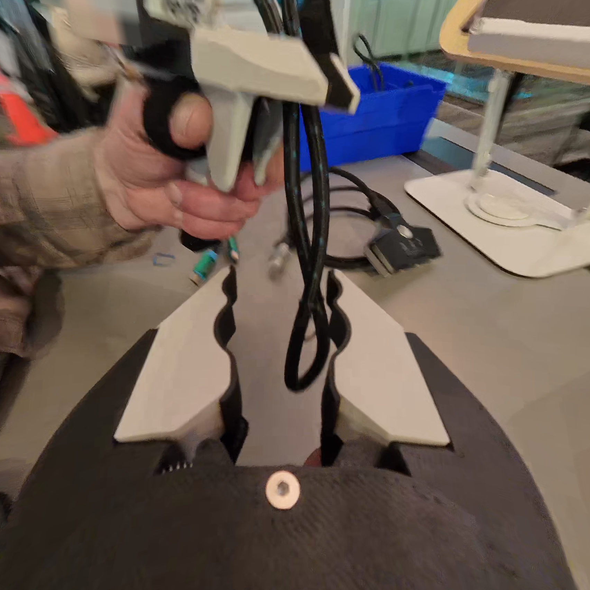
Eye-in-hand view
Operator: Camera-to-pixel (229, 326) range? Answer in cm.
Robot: 10.4 centimeters
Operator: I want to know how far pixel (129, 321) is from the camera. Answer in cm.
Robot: 26.6 centimeters
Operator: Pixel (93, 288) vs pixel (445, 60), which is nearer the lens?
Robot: Pixel (93, 288)
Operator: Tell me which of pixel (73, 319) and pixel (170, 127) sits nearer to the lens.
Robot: Pixel (170, 127)
